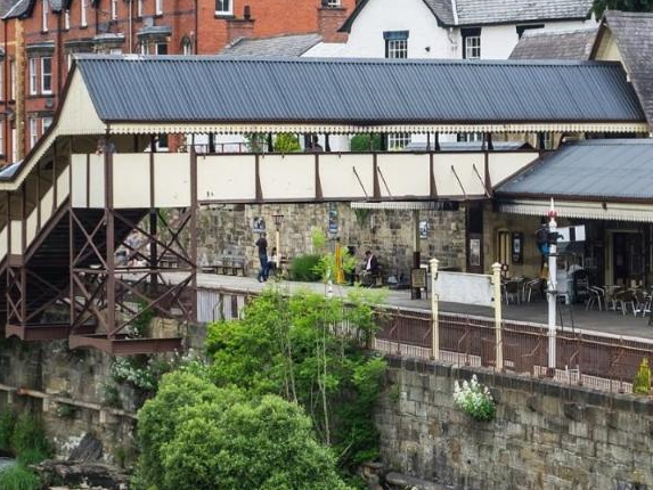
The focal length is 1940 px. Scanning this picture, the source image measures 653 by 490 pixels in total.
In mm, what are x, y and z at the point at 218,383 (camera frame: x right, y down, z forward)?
(-1932, 2472, 34614)

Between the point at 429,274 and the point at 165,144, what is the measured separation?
749 centimetres

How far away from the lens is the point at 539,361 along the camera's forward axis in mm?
30226

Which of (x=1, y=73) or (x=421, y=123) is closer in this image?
(x=421, y=123)

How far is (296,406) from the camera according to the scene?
31.4 meters

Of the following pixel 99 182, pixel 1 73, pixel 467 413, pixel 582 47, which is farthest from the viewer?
pixel 1 73

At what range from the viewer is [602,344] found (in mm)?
28726

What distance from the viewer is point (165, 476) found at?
31046 millimetres

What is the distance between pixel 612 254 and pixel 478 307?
3.28 m

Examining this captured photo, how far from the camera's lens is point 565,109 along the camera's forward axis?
42.2 metres

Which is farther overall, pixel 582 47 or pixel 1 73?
pixel 1 73

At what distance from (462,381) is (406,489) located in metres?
2.20

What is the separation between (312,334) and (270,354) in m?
0.97

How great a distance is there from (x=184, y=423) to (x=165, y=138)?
1867 cm

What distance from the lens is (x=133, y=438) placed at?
128ft

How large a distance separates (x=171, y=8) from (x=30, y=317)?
1172 inches

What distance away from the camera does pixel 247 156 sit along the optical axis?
3836 cm

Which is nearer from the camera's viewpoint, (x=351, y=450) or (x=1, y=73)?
(x=351, y=450)

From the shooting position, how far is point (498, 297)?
3036 centimetres

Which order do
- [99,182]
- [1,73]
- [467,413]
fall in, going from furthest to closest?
[1,73]
[99,182]
[467,413]

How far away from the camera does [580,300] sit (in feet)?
134

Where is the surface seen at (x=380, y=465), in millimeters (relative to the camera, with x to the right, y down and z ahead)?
(920, 3793, 33231)

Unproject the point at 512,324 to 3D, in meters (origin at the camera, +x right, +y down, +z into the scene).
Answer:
(3.04, 1.29, 31.60)
